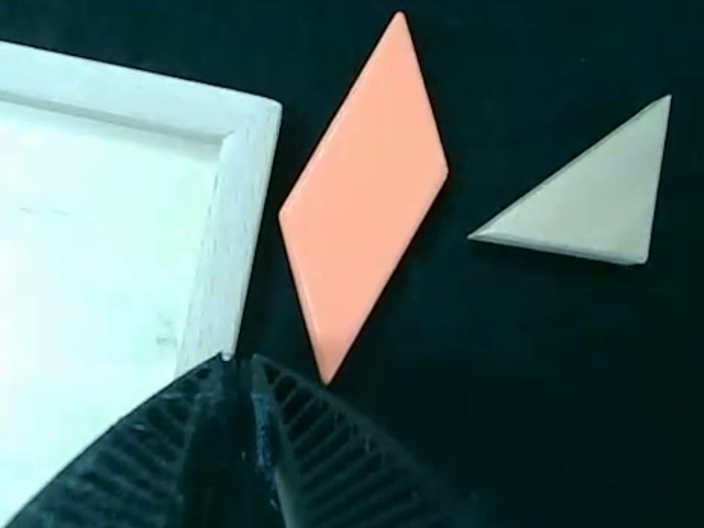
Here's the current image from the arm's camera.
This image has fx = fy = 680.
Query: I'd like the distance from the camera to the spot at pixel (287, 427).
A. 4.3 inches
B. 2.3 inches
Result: A
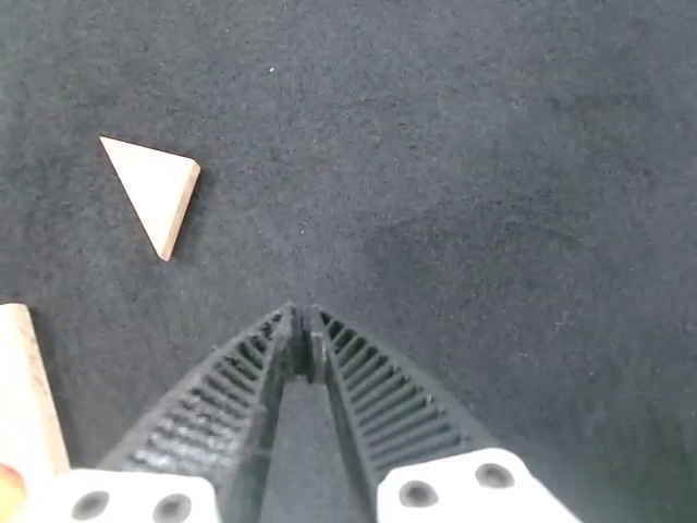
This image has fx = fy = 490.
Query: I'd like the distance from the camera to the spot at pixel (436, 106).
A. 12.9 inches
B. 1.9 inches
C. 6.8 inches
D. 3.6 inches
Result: C
